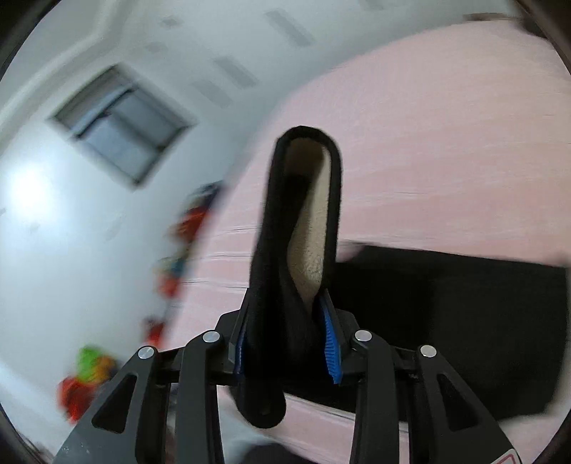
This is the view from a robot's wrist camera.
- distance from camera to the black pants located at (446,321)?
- The camera is 6.2 in from the black pants located at (446,321).
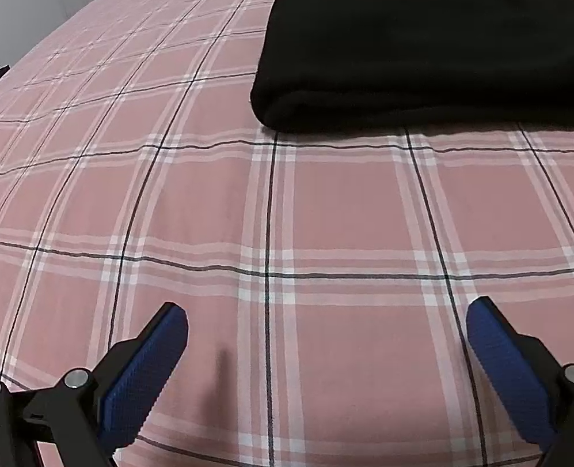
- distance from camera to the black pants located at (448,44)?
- The camera is 7.4 in from the black pants located at (448,44).
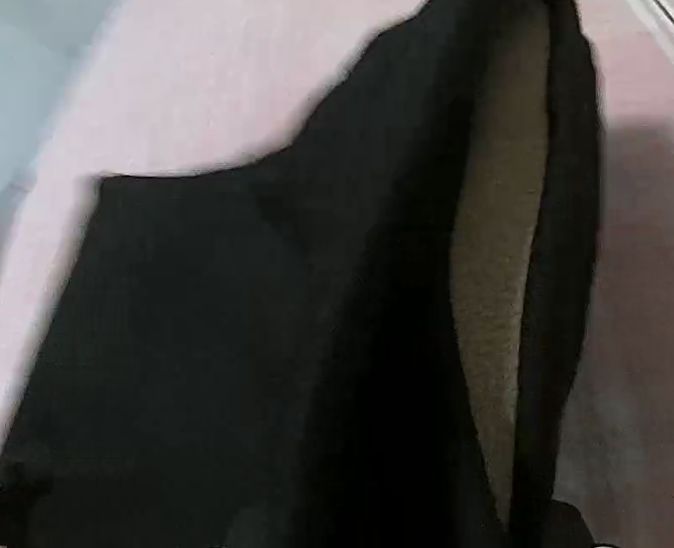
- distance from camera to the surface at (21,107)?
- The camera is 85.9 in from the surface at (21,107).
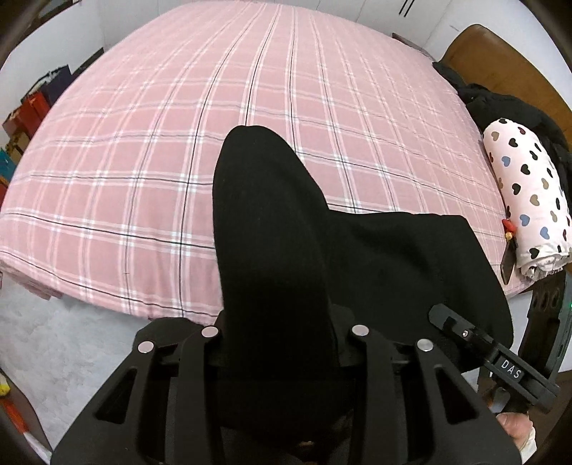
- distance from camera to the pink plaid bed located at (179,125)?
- The camera is 11.5 in from the pink plaid bed located at (179,125).
